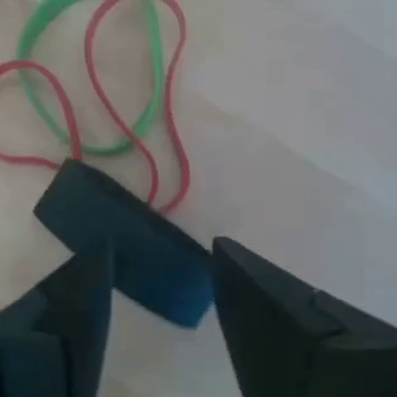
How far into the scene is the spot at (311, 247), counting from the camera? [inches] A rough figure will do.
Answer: Roughly 6 in.
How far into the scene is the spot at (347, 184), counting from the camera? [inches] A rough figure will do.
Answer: Roughly 6 in.
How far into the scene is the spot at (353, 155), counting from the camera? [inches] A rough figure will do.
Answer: Roughly 6 in.
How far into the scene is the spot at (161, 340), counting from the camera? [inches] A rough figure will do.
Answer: Roughly 5 in.
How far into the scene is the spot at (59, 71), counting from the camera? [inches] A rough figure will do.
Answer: Roughly 5 in.
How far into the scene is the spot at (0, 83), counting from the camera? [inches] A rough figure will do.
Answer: Roughly 5 in.
